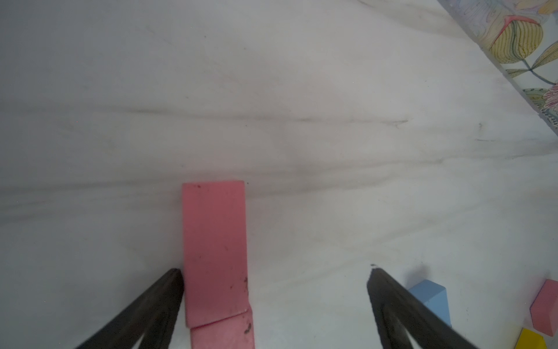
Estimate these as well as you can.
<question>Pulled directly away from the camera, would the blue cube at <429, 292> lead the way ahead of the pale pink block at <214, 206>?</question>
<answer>Yes.</answer>
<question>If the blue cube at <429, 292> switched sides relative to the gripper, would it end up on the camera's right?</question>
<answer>No.</answer>
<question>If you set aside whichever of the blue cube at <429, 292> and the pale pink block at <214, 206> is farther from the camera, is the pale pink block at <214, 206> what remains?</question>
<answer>Yes.</answer>
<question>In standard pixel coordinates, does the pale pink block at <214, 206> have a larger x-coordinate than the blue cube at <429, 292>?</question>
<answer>No.</answer>
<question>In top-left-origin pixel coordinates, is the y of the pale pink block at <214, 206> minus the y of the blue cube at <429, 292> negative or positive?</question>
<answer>Negative.</answer>
